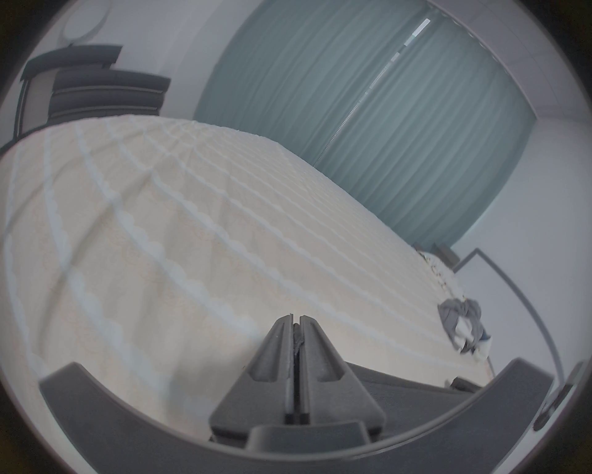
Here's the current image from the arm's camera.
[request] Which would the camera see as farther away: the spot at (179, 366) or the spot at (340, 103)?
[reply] spot at (340, 103)
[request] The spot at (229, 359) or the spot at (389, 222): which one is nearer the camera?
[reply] spot at (229, 359)
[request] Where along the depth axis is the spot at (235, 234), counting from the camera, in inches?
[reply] 8.1
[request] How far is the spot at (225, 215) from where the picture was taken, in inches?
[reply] 8.7
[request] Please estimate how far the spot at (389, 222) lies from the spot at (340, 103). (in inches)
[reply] 47.6
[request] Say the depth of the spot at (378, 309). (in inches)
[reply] 10.3
